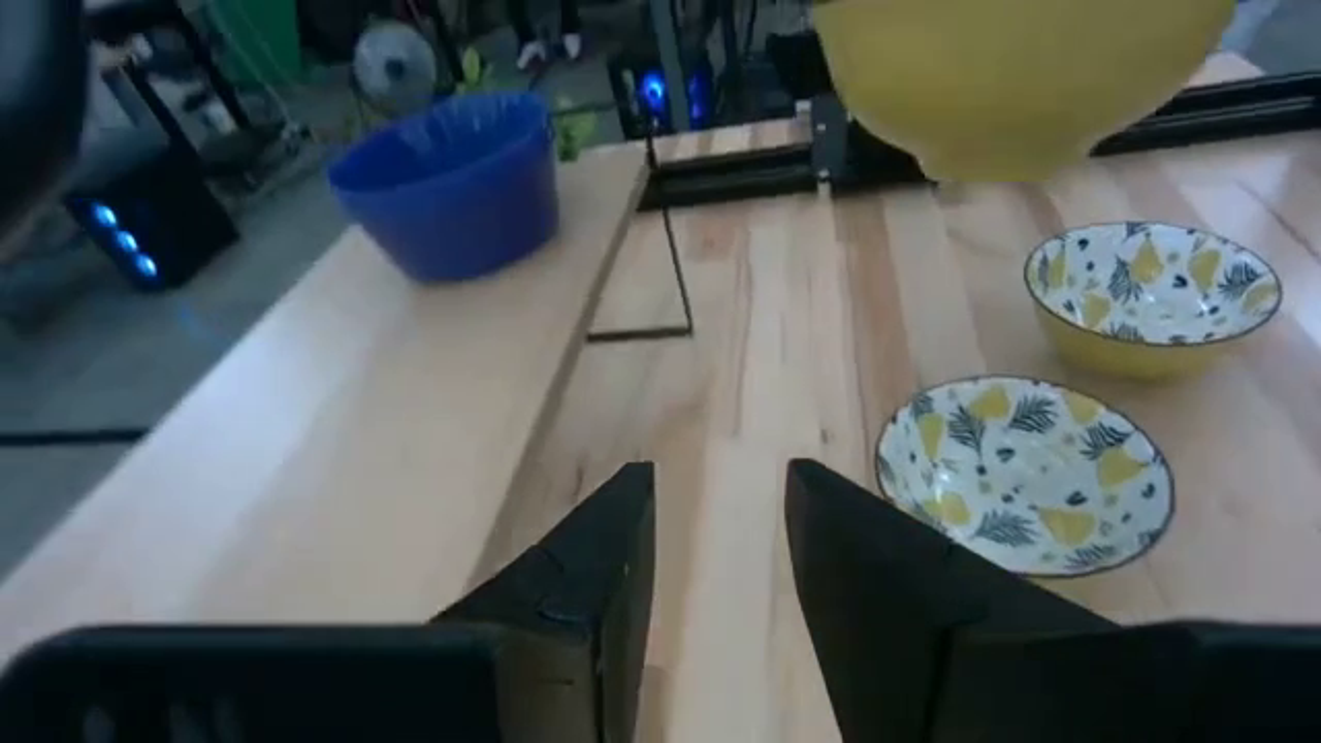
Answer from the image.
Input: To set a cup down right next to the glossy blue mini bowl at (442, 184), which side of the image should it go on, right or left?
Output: left
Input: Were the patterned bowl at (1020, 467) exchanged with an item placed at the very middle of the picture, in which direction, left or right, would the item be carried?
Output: right
